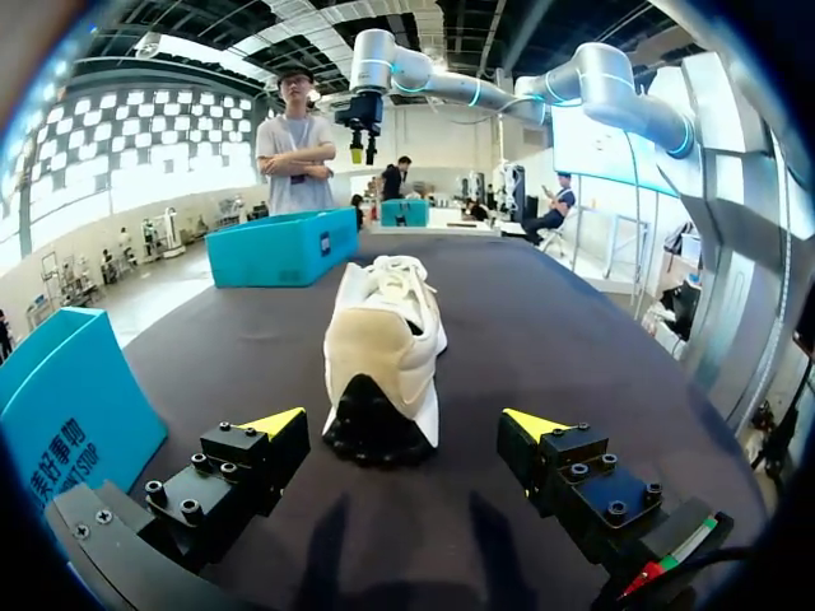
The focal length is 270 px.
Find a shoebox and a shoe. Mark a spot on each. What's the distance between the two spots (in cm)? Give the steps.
Shoebox: pixel (400, 213), depth ~ 162.3 cm
Shoe: pixel (386, 337), depth ~ 15.4 cm
Gap across the image ~ 63.7 cm
Depth gap = 162.3 - 15.4 = 146.9 cm
Straight-line distance = sqrt(gap across the image**2 + depth gap**2) = sqrt(63.7**2 + 146.9**2) = 160.1 cm
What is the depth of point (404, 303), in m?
0.24
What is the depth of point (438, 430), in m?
0.21
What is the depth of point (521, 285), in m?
0.53
